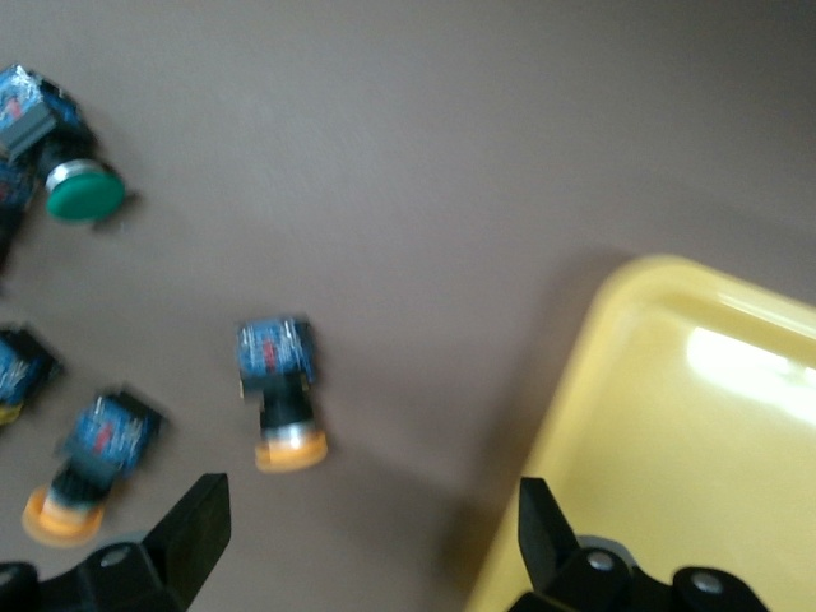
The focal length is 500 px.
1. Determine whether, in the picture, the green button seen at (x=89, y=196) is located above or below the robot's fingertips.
The green button seen at (x=89, y=196) appears above the robot's fingertips in the picture.
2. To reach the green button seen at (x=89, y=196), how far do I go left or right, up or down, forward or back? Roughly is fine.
The move that takes the tool tip to the green button seen at (x=89, y=196), in its own frame, is 0.16 meters to the left, 0.11 meters up and 0.11 meters forward.
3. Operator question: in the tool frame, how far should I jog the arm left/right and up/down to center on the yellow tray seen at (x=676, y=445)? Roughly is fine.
The alignment correction needed for the yellow tray seen at (x=676, y=445) in the gripper frame is 0.16 meters to the right and 0.03 meters down.
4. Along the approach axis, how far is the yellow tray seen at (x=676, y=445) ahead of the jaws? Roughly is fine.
Ignoring sideways offset, the yellow tray seen at (x=676, y=445) is ahead of the fingertips along the tool axis by 0.11 meters.
